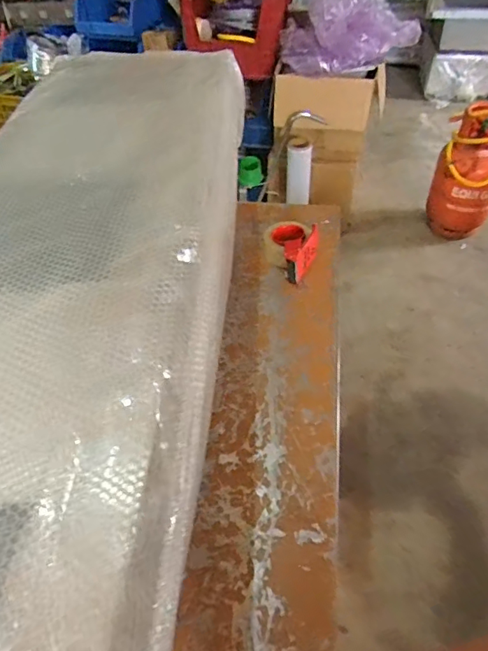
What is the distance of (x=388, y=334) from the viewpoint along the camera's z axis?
73.75 inches

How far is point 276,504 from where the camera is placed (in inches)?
31.08

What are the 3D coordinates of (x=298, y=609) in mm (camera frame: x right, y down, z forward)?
(77, 401, 686)

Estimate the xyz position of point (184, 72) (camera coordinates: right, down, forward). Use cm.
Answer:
(-16.1, -68.1, 130.9)

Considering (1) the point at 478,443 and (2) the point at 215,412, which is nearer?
(2) the point at 215,412

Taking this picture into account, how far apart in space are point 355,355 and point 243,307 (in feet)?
3.07

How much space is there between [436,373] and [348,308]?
507 mm

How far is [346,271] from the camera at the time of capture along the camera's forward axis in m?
2.21

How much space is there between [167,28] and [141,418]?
2608mm

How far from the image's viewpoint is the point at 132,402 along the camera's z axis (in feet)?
1.75

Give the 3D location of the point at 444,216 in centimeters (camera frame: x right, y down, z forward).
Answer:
(105.5, -57.0, 255.0)

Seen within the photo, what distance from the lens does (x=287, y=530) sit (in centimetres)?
76.2

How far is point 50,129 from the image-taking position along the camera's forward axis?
1064 millimetres

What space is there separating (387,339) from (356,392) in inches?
10.98

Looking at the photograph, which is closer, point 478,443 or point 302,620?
point 302,620

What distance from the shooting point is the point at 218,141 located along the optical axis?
3.141 ft

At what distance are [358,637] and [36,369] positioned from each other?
1213mm

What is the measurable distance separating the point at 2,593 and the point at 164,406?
0.728 ft

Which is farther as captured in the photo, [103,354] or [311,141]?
[311,141]

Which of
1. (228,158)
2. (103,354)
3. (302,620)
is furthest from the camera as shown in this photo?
(228,158)

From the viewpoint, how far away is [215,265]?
735mm

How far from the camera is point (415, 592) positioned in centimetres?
136.3

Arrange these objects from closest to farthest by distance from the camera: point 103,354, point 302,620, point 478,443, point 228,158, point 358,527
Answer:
point 103,354 → point 302,620 → point 228,158 → point 358,527 → point 478,443
